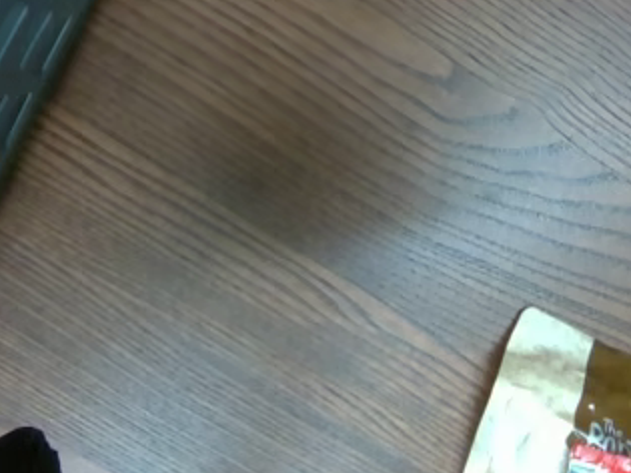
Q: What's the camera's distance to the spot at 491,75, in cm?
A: 31.8 centimeters.
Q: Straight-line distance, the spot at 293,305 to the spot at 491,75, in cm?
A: 15.7 centimeters.
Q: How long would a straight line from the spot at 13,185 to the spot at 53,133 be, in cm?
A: 3.4 centimeters.
